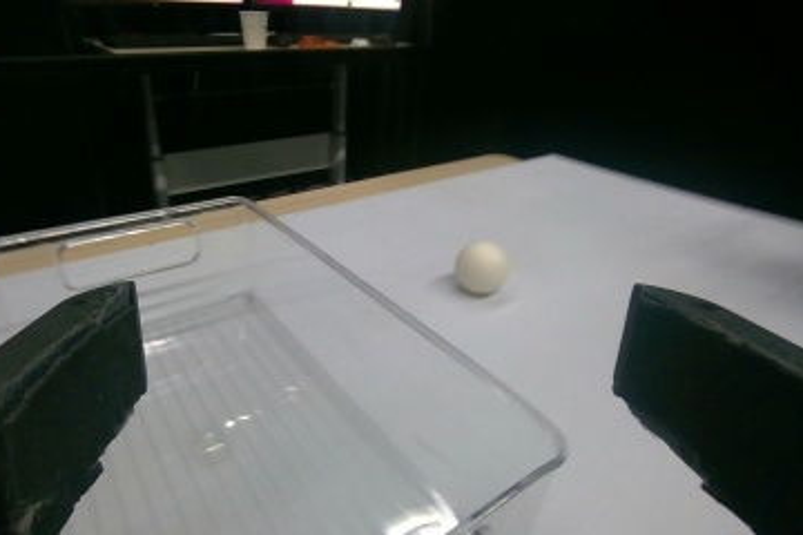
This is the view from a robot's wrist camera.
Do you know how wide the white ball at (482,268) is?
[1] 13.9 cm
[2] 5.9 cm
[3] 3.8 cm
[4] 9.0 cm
3
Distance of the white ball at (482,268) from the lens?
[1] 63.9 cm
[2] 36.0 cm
2
